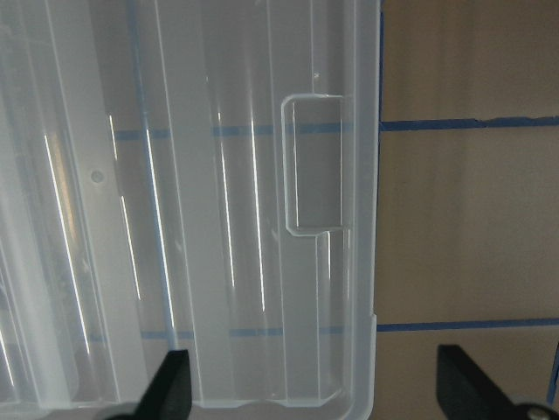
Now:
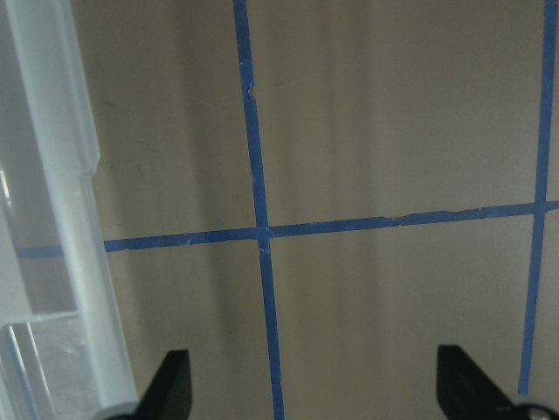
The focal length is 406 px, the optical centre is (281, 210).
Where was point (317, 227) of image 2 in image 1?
[420, 124]
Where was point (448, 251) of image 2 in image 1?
[524, 152]
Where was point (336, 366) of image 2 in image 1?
[421, 246]
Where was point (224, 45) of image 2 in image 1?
out of view
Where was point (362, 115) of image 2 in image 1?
[467, 30]
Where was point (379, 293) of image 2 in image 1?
[464, 185]
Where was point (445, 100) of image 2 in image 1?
[535, 22]
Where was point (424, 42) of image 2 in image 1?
out of view
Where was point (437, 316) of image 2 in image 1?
[508, 208]
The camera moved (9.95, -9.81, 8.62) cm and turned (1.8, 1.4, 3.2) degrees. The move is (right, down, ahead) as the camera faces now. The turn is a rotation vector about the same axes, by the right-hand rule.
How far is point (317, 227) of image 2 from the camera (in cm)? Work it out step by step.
Match in image 1: (420, 124)
Lens distortion: small
Corrected for the turn = (420, 124) rotated by (-1.8, -1.4, -3.2) degrees = (404, 131)
Parallax in y = 131 - 227 = -96 px
Pixels from centre = 131 - 210 = -79 px
Depth = (focal length * move down - pixels from centre * move ahead) / parallax = (406 * (-9.81) - (-79) * 8.62) / (-96) = (-3982.86 - (-680.98)) / (-96) = -3301.88 / (-96) = 34.4 cm
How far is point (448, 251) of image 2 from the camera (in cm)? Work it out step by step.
Match in image 1: (524, 152)
Lens distortion: small
Corrected for the turn = (524, 152) rotated by (-1.8, -1.4, -3.2) degrees = (507, 153)
Parallax in y = 153 - 251 = -98 px
Pixels from centre = 153 - 210 = -57 px
Depth = (focal length * move down - pixels from centre * move ahead) / parallax = (406 * (-9.81) - (-57) * 8.62) / (-98) = (-3982.86 - (-491.34)) / (-98) = -3491.52 / (-98) = 35.6 cm
